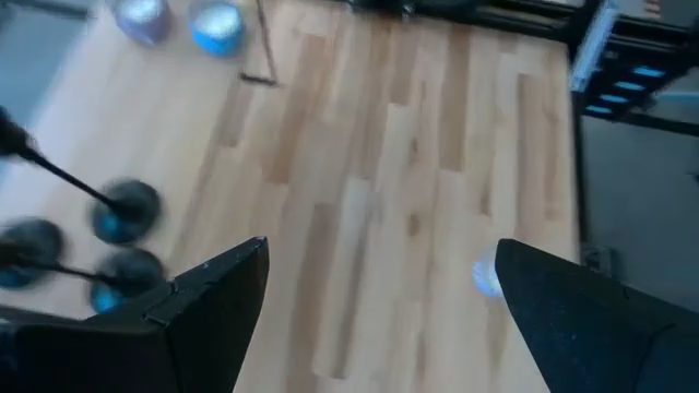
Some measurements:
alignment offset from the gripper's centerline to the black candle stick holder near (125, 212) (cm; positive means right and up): -23.1, -7.2
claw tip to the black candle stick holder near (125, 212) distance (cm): 32.6
